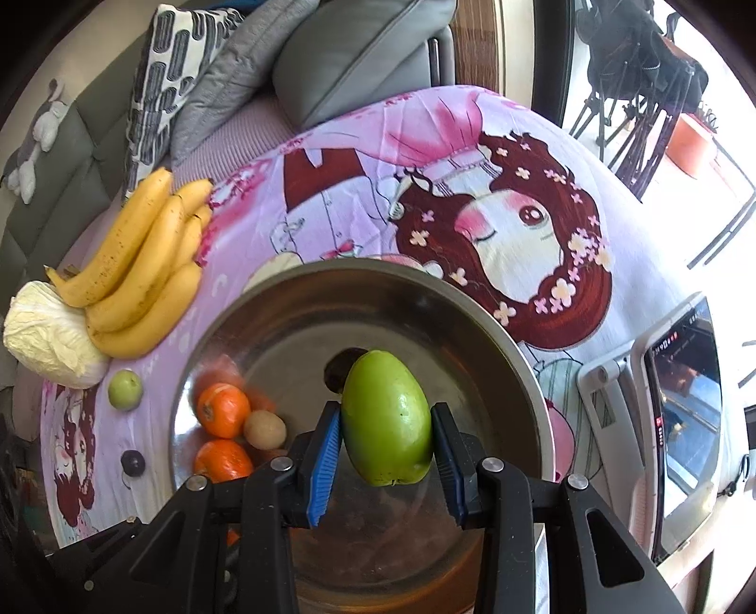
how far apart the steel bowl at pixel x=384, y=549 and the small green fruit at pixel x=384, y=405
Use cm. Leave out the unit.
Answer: 10.5
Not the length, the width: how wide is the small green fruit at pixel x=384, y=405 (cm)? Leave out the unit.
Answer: 3.4
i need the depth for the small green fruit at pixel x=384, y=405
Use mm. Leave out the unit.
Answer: 102
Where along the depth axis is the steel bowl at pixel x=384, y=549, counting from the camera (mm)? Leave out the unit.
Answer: 135
